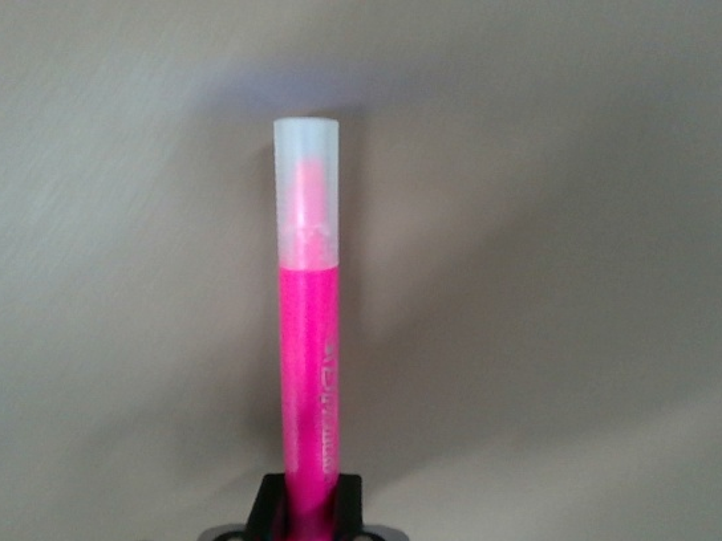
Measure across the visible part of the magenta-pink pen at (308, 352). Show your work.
Actual size ≈ 1.5 cm
Edges: (280, 352), (337, 352)
Size in the image = 337 - 280 = 57 px
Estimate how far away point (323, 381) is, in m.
0.135
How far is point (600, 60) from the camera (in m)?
0.136
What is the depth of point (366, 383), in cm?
16.5
